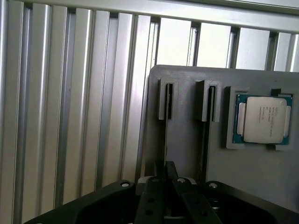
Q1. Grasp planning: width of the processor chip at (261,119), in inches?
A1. 1.5

